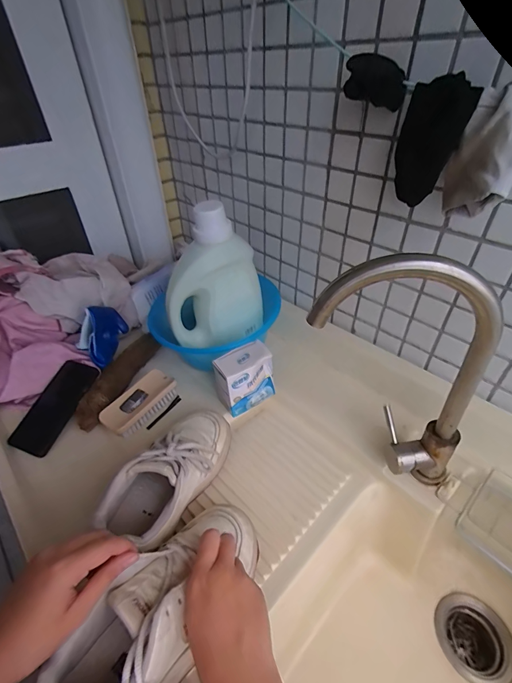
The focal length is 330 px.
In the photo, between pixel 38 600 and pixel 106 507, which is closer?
pixel 38 600

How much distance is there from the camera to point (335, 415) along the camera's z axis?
60.6cm

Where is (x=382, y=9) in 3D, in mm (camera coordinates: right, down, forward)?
(150, -395, 390)

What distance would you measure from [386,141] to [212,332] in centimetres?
40.0

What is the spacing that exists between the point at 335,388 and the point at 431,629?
15.38 inches

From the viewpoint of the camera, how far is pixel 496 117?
31.7 cm

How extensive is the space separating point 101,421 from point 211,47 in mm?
678

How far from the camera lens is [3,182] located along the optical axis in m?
0.657

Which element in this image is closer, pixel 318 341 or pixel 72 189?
pixel 318 341

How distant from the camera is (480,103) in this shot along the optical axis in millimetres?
332

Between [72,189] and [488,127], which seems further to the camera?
[72,189]

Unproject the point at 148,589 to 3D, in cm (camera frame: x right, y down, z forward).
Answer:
(-10.1, 23.4, 31.0)

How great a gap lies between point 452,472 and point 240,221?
623mm

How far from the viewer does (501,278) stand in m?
0.431

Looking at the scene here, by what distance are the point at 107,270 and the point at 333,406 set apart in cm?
51.9

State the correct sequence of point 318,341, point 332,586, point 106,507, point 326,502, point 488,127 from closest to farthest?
point 488,127
point 106,507
point 326,502
point 332,586
point 318,341

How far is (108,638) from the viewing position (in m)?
0.315

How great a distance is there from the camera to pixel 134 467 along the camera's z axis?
1.284 feet

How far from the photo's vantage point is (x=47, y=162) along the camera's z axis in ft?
2.270

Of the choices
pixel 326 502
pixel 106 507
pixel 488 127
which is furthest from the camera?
pixel 326 502

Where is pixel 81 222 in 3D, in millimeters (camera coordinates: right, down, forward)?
(-433, -296, 815)

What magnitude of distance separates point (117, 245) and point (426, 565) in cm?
97.1

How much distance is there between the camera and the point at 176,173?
83.5 centimetres
